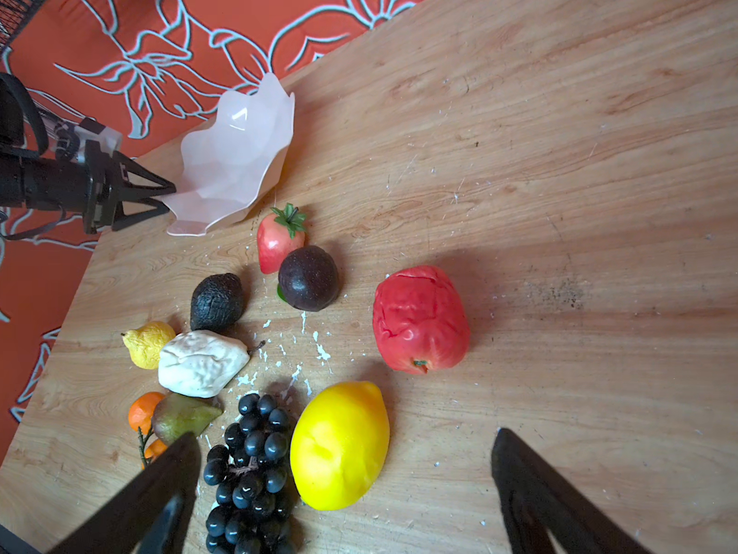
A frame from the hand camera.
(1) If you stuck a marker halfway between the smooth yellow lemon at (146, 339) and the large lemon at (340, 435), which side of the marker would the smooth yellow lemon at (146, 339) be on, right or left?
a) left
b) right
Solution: a
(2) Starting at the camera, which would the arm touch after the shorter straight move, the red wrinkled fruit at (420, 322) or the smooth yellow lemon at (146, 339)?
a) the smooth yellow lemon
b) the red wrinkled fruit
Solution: b
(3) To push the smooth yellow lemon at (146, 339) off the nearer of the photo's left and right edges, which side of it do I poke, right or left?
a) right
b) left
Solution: a
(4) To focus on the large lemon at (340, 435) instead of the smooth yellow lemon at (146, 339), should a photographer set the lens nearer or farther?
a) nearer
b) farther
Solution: a
